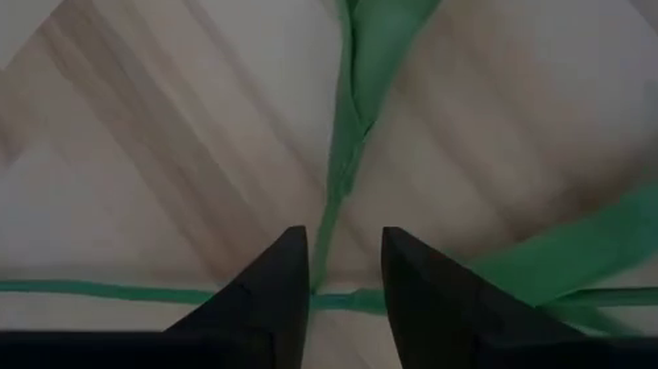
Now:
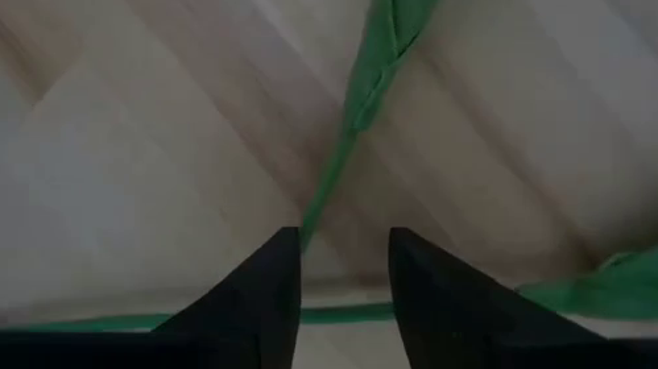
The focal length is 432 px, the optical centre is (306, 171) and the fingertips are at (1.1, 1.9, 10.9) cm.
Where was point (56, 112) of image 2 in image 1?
[21, 173]
